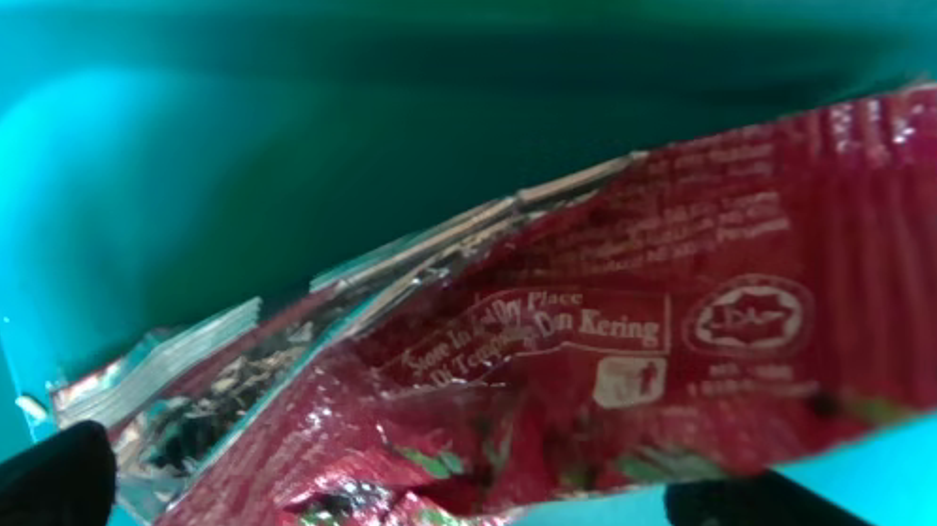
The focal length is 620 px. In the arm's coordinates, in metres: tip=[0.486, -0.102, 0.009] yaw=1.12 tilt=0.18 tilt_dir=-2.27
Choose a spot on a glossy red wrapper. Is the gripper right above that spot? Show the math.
Glossy red wrapper: pixel (724, 315)
Spot straight below the gripper: (387, 455)
Offset right in the picture ≈ 0.038 m
Offset up in the picture ≈ 0.037 m
Picture right, in the arm's axes = (cos(yaw), sin(yaw)) = (cos(1.12), sin(1.12)) = (0.436, 0.900)
Picture up, in the arm's axes = (-sin(yaw), cos(yaw)) = (-0.900, 0.436)
Move = offset right × picture right + offset up × picture up = 0.038 × (0.436, 0.900) + 0.037 × (-0.900, 0.436) = (-0.017, 0.050) m
Goal = tip + move = (0.486, -0.102) + (-0.017, 0.050) = (0.469, -0.052) m
Distance to move = √((-0.017)² + 0.050²) = 0.053 m
Lined up (within 0.02 m)? 0.053 ≥ 0.02, so no
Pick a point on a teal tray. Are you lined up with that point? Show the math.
Teal tray: pixel (110, 144)
Spot straight below the gripper: (387, 455)
Offset right in the picture ≈ -0.044 m
Offset up in the picture ≈ 0.045 m
Picture right, in the arm's axes = (cos(yaw), sin(yaw)) = (cos(1.12), sin(1.12)) = (0.436, 0.900)
Picture up, in the arm's axes = (-sin(yaw), cos(yaw)) = (-0.900, 0.436)
Move = offset right × picture right + offset up × picture up = -0.044 × (0.436, 0.900) + 0.045 × (-0.900, 0.436) = (-0.060, -0.020) m
Goal = tip + move = (0.486, -0.102) + (-0.060, -0.020) = (0.426, -0.122) m
Distance to move = √((-0.060)² + (-0.020)²) = 0.063 m
Lined up (within 0.02 m)? 0.063 ≥ 0.02, so no
